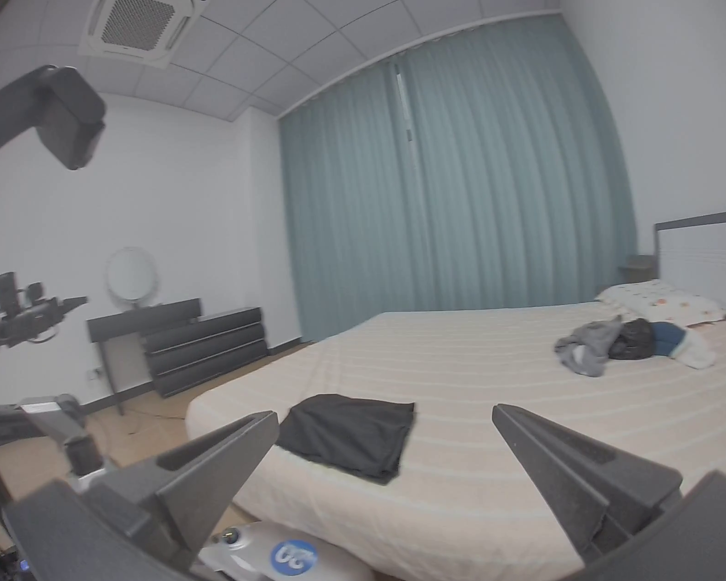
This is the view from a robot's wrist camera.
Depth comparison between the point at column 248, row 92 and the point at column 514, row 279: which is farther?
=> the point at column 248, row 92
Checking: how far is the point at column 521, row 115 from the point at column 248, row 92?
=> roughly 2.70m
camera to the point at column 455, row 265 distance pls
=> Somewhere near 1.82m.
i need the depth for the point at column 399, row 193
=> About 1.97m from the camera.
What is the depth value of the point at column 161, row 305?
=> The camera is 1.65m from the point at column 161, row 305.
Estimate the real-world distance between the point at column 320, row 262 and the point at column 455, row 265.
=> Close to 1.42m.
